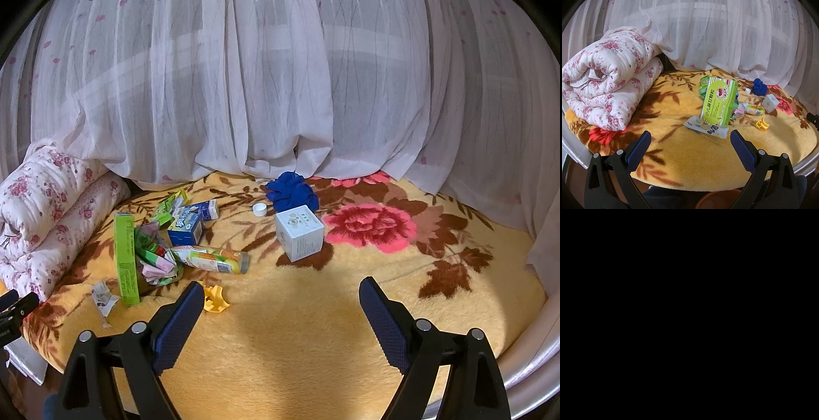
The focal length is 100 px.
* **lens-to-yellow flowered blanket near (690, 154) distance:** 20 cm.
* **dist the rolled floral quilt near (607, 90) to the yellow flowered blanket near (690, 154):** 30 cm.
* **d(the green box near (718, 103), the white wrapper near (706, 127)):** 8 cm.
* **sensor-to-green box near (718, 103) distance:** 26 cm.
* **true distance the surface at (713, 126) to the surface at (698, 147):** 7 cm.
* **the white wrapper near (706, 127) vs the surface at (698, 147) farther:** The white wrapper near (706, 127).
